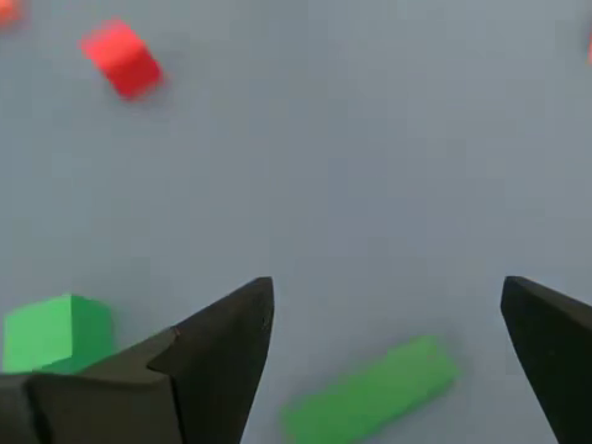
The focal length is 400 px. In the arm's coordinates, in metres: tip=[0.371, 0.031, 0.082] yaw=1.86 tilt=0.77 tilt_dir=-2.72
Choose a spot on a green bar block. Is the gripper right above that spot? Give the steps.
Green bar block: pixel (373, 389)
Spot straight below the gripper: (395, 335)
Offset right in the image ~ -0.010 m
Offset up in the image ~ -0.023 m
Image right, in the arm's axes = (cos(yaw), sin(yaw)) = (cos(1.86), sin(1.86)) = (-0.285, 0.958)
Image up, in the arm's axes = (-sin(yaw), cos(yaw)) = (-0.958, -0.285)
Move = offset right * image right + offset up * image up = -0.010 * (-0.285, 0.958) + (-0.023) * (-0.958, -0.285) = (0.025, -0.003) m
Target = tip + move = (0.371, 0.031) + (0.025, -0.003) = (0.396, 0.028) m
Length of the move = sqrt(0.025**2 + (-0.003)**2) = 0.025 m
Lined up (within 0.02 m)? 0.025 >= 0.02, so no
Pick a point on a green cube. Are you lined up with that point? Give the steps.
Green cube: pixel (58, 332)
Spot straight below the gripper: (395, 335)
Offset right in the image ~ -0.144 m
Offset up in the image ~ -0.002 m
Image right, in the arm's axes = (cos(yaw), sin(yaw)) = (cos(1.86), sin(1.86)) = (-0.285, 0.958)
Image up, in the arm's axes = (-sin(yaw), cos(yaw)) = (-0.958, -0.285)
Move = offset right * image right + offset up * image up = -0.144 * (-0.285, 0.958) + (-0.002) * (-0.958, -0.285) = (0.043, -0.137) m
Target = tip + move = (0.371, 0.031) + (0.043, -0.137) = (0.414, -0.106) m
Length of the move = sqrt(0.043**2 + (-0.137)**2) = 0.144 m
Lined up (within 0.02 m)? 0.144 >= 0.02, so no
